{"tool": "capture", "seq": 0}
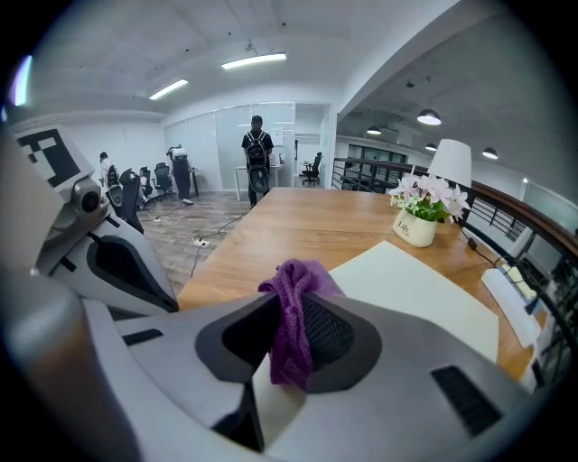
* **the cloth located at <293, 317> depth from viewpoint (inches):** 4
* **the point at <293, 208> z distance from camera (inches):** 20
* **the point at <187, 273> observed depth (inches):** 44
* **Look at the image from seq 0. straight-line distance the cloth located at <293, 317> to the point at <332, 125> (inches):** 162
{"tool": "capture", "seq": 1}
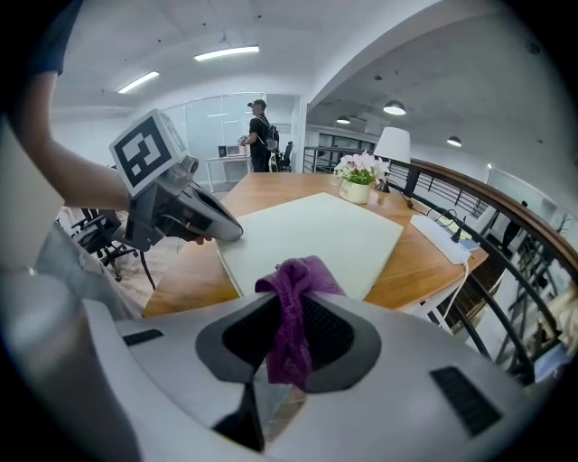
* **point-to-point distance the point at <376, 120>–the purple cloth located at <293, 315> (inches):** 276
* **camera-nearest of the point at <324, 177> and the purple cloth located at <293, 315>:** purple cloth located at <293, 315>
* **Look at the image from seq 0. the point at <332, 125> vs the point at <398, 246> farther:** point at <332, 125>
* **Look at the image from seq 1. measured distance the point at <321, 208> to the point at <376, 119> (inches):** 267
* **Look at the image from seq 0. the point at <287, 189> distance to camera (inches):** 32
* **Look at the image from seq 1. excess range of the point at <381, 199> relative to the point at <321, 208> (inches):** 10
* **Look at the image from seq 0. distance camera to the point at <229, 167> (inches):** 141
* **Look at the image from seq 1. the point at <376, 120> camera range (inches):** 167
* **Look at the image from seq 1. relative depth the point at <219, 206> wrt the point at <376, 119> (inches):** -158
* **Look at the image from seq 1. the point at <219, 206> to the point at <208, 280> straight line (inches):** 5
